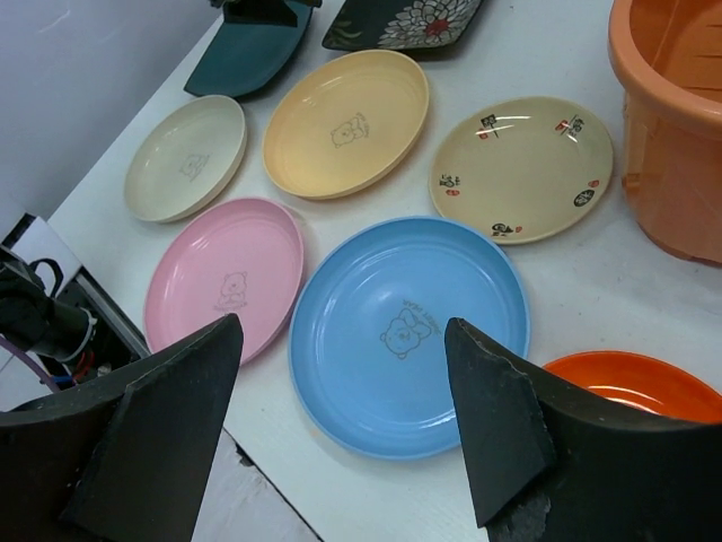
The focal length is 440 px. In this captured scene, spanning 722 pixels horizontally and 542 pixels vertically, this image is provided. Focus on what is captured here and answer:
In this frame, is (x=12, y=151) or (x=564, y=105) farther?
(x=12, y=151)

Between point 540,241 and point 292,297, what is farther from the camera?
point 292,297

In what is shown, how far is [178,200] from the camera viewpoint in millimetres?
572

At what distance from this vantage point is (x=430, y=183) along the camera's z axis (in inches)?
15.93

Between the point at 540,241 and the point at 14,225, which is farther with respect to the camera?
the point at 14,225

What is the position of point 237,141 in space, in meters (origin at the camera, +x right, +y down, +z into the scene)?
(-0.160, -0.175, 0.568)

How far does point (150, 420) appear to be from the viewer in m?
0.086

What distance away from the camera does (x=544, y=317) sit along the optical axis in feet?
1.091

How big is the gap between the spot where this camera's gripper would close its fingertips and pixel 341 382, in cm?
23.3

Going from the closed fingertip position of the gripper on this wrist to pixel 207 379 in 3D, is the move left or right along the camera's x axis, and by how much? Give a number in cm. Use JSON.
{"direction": "left", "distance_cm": 3.4}

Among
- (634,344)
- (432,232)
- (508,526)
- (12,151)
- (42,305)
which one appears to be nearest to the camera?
(508,526)

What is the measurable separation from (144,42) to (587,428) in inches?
34.79

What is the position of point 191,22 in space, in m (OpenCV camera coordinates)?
(-0.299, -0.449, 0.769)

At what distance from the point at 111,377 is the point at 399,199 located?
366mm

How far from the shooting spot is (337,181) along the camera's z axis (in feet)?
1.540

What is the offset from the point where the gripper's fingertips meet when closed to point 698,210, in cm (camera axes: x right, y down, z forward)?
(19.3, -5.4, 9.2)

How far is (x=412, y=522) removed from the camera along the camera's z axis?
1.023 feet

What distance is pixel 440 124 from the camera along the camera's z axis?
0.451 m

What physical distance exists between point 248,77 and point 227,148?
0.116 meters

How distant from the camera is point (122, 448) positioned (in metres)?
0.075

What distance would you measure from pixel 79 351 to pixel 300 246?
30.1cm

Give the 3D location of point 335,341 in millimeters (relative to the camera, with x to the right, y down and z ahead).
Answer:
(-23, 56, 390)

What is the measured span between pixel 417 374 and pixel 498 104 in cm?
26.0

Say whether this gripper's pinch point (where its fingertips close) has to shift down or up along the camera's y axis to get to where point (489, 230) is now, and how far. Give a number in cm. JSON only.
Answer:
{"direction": "up", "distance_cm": 5.6}

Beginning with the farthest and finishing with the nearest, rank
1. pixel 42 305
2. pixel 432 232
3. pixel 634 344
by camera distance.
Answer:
pixel 42 305, pixel 432 232, pixel 634 344

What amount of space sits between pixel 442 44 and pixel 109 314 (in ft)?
1.646

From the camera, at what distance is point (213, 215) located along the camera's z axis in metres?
0.506
